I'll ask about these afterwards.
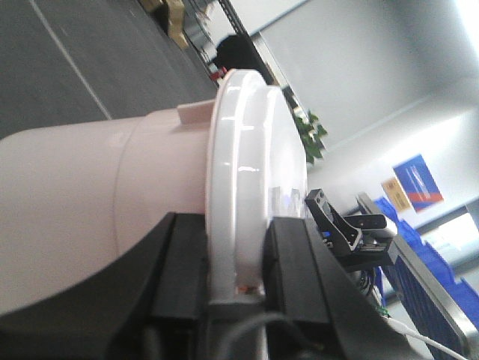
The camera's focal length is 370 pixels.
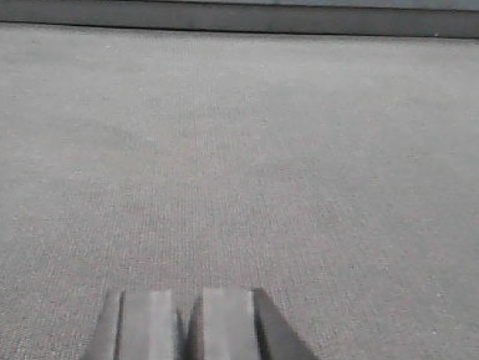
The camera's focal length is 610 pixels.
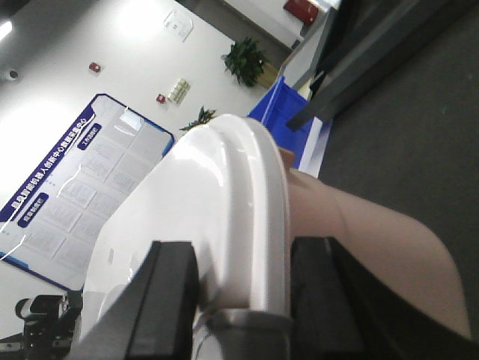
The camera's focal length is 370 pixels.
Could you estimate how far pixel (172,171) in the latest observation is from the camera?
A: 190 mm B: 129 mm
A: 190 mm
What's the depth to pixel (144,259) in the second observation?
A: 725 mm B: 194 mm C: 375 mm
C: 375 mm
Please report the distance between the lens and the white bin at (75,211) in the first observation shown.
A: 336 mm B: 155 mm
B: 155 mm
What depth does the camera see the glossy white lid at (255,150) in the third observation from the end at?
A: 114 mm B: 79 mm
A: 114 mm
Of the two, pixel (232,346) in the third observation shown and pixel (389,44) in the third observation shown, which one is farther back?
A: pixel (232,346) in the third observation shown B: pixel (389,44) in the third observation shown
B: pixel (389,44) in the third observation shown
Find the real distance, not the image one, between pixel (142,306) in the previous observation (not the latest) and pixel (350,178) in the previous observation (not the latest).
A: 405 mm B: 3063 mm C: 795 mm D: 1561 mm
A: 405 mm
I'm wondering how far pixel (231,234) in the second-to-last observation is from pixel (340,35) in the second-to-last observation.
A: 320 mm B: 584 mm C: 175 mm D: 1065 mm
B: 584 mm
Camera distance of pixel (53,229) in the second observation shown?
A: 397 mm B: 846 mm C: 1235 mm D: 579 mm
A: 397 mm
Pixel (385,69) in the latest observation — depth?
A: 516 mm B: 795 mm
B: 795 mm
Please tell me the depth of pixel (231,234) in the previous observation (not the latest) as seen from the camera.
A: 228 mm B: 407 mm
B: 407 mm
